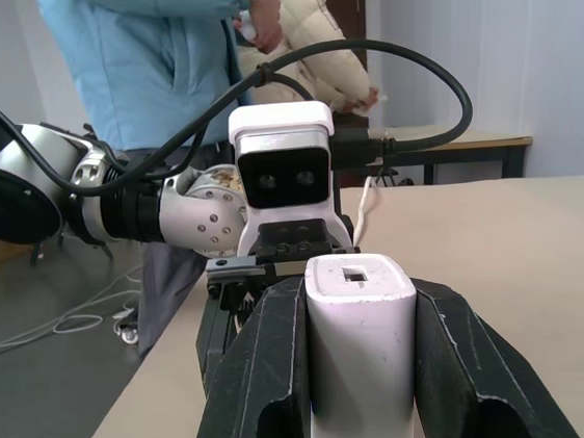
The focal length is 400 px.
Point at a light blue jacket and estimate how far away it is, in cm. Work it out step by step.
Pixel: (150, 61)
Edge pixels: (72, 75), (239, 75)
Size in pixels = 239 − 72 = 167 px
Real size ≈ 34.6 cm
Depth = focal length × real size ÷ size in pixels = 400 × 34.6 ÷ 167 = 82.9 cm
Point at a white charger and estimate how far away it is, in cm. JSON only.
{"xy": [362, 297], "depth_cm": 7.7}
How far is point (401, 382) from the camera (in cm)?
8.1
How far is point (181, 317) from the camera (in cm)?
28.3
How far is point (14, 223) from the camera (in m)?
0.249
